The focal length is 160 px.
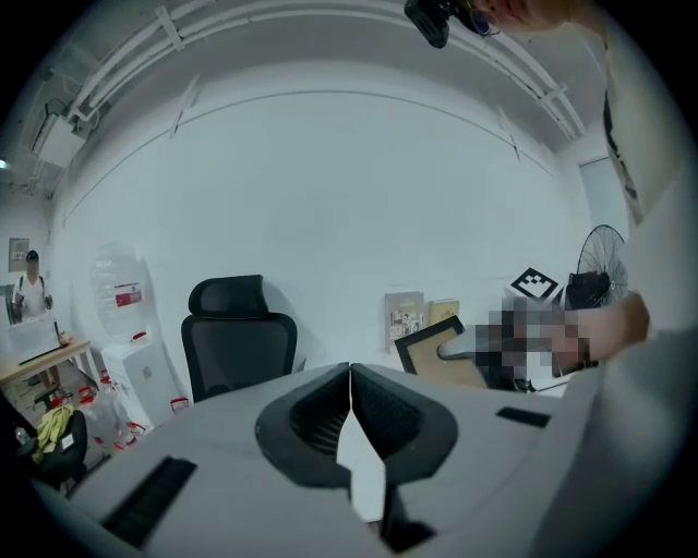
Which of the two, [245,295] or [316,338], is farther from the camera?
[316,338]

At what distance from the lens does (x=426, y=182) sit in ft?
2.359

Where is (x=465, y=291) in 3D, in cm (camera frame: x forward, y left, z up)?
(77.7, -62.9, -6.3)

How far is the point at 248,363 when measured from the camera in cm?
54.7

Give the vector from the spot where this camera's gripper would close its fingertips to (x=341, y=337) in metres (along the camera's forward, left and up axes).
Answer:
(0.613, 0.036, -0.208)

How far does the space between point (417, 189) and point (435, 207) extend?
0.131 meters

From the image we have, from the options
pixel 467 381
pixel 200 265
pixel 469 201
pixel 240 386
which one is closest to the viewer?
pixel 467 381

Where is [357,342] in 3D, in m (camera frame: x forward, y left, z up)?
(0.731, -0.042, -0.291)

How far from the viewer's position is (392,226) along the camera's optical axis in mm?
714

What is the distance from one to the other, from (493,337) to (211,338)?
0.875m

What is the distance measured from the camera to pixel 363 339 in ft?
2.407

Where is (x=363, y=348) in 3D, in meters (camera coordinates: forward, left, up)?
(0.736, -0.073, -0.321)

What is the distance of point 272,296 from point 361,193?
23.94 inches

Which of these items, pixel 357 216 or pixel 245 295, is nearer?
pixel 245 295

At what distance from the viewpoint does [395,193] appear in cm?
70.6

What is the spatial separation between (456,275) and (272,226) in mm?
921

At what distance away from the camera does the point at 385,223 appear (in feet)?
2.331

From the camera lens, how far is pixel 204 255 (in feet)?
2.071

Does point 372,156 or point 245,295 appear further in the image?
point 372,156

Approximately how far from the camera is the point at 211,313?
562 mm

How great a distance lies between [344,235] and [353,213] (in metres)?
0.113

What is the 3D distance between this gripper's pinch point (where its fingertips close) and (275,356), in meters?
0.578

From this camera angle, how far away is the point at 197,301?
543 mm

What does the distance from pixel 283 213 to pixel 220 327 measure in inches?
21.70

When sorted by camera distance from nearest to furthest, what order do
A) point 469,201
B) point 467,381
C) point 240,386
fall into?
point 467,381 < point 240,386 < point 469,201

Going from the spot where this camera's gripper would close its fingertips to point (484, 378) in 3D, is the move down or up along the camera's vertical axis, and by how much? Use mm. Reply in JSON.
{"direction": "down", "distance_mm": 83}

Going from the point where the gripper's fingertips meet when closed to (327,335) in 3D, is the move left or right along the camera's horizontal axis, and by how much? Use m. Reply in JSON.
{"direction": "left", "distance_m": 0.099}
